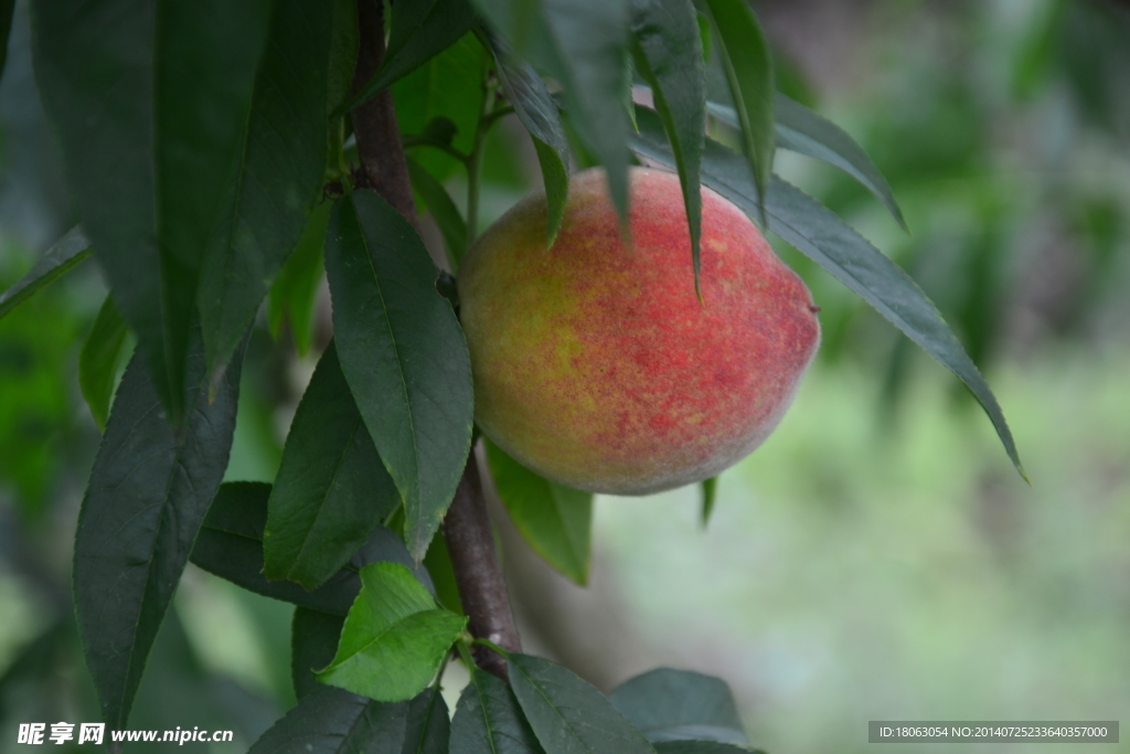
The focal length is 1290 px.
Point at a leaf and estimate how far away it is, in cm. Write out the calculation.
Location: (142, 522)
Edges: (105, 719), (193, 349)
Size in pixels = sqrt((193 - 105)**2 + (719 - 349)**2) = 380 px
Physical size ~ 6.9 cm
Depth = focal length * physical size / size in pixels = 1290 * 6.9 / 380 = 23.4 cm
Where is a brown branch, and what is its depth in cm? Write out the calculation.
Location: (479, 571)
Edges: (472, 452), (500, 677)
Size in pixels = sqrt((500 - 472)**2 + (677 - 452)**2) = 227 px
Physical size ~ 4.9 cm
Depth = focal length * physical size / size in pixels = 1290 * 4.9 / 227 = 27.8 cm
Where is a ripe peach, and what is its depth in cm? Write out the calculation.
Location: (631, 338)
Edges: (462, 321), (814, 351)
Size in pixels = sqrt((814 - 462)**2 + (351 - 321)**2) = 353 px
Physical size ~ 7.2 cm
Depth = focal length * physical size / size in pixels = 1290 * 7.2 / 353 = 26.3 cm
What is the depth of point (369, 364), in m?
0.232
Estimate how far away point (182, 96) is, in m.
0.178
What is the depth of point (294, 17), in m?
0.212
